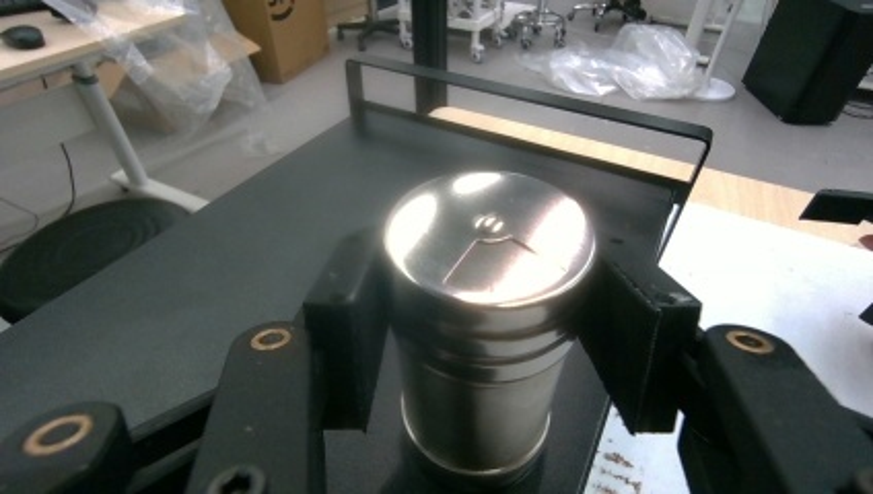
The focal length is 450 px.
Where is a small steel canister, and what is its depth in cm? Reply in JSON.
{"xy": [489, 235], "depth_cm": 7.2}
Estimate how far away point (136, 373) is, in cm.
15.0
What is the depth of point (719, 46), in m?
2.11
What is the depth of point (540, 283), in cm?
6.5
